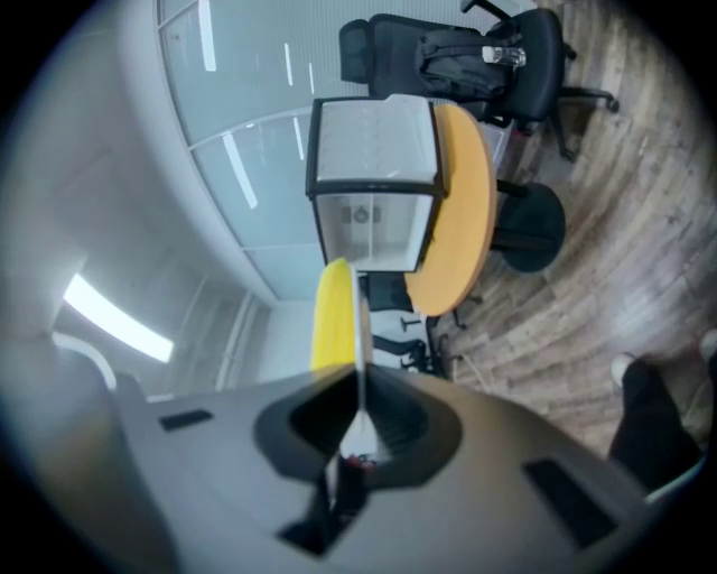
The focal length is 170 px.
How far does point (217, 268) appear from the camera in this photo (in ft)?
6.084

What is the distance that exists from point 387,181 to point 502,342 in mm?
1286

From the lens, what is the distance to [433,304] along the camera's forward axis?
659mm

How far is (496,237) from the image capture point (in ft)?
1.966

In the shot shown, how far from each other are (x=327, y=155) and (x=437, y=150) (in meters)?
0.356

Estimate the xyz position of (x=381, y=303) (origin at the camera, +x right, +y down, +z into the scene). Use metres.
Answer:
(0.229, 0.215, 1.819)

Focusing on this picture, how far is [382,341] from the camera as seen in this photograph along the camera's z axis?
1868 millimetres

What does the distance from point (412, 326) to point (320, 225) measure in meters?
1.956

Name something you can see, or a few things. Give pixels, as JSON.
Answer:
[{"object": "plate", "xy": [360, 326]}, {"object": "corn", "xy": [331, 318]}]

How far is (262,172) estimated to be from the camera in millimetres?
1007

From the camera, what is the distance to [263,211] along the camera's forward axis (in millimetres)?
1275

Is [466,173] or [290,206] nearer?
[466,173]

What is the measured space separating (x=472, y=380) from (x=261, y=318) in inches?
113.66

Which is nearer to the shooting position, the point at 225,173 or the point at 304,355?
the point at 225,173

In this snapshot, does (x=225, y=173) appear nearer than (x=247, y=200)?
Yes

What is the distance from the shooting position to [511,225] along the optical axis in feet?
2.897

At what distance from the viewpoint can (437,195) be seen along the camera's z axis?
0.489 meters

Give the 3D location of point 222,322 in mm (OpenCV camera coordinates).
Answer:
(-2223, 627, 2252)
